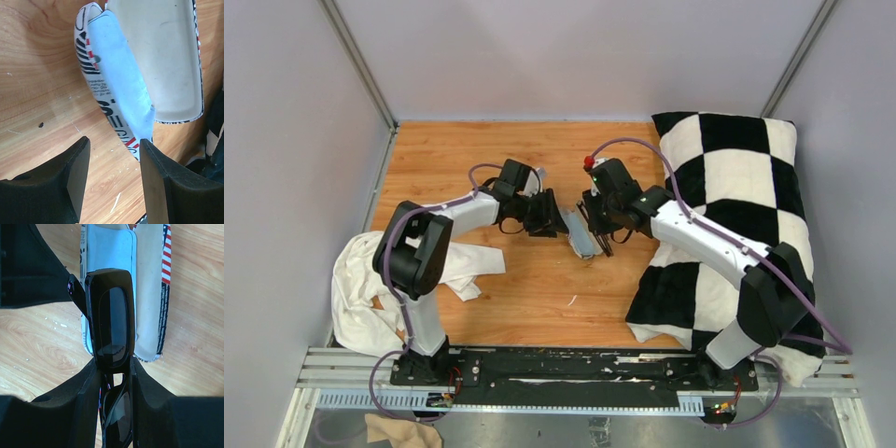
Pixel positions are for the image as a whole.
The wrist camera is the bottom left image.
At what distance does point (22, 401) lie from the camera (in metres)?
0.037

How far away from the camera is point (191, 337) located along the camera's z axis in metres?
0.251

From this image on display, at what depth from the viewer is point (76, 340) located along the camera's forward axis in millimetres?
280

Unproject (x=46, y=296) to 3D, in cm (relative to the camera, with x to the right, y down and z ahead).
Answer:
(-5.8, -3.5, 18.0)

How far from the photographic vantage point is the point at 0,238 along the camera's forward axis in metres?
0.129

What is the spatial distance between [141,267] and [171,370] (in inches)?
5.43

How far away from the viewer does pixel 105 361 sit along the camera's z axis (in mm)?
121

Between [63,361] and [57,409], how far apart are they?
0.252 metres

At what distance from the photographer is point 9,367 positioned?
0.310 metres

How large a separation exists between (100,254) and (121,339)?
139mm

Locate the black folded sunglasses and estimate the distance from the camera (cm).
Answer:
[112,324], 11.6 cm

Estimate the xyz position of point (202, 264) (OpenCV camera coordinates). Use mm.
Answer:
(107, -85, 229)

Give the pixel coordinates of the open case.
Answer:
(149, 294)

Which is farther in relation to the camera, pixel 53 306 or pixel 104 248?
pixel 53 306

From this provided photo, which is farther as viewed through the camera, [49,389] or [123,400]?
[49,389]

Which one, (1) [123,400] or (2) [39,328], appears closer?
(1) [123,400]

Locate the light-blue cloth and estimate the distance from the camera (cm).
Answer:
(110, 252), 22.8 cm

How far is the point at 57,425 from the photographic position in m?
0.050

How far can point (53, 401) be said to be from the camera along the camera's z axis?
6.8 centimetres
